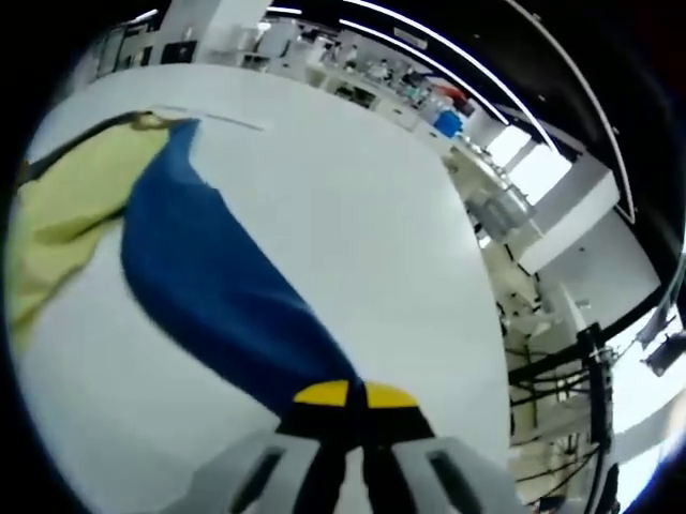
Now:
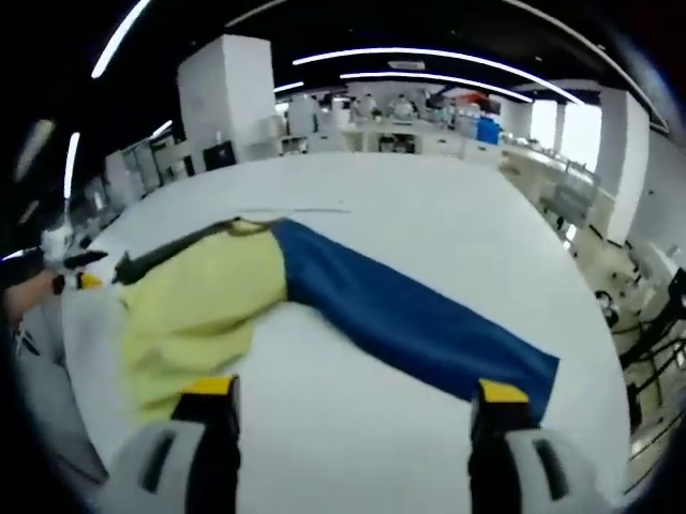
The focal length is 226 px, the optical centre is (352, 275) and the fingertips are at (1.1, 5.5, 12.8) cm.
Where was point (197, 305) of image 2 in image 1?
[68, 201]
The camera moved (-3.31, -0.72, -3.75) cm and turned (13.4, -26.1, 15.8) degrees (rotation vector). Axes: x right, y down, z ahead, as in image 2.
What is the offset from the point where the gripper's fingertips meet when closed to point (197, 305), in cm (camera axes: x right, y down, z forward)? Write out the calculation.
Same point in image 1: (68, 201)
Lens distortion: too large to triangulate
Depth by eye ≈ 22.3 cm
Right of the camera ≈ -18.6 cm
Down from the camera ≈ 3.6 cm
From the fingertips = (right, down, depth) - fingertips = (-18.6, 3.6, 22.3) - (1.1, 5.5, 12.8) = (-19.7, -1.9, 9.5) cm
Would closing now pinch that exact spot? no
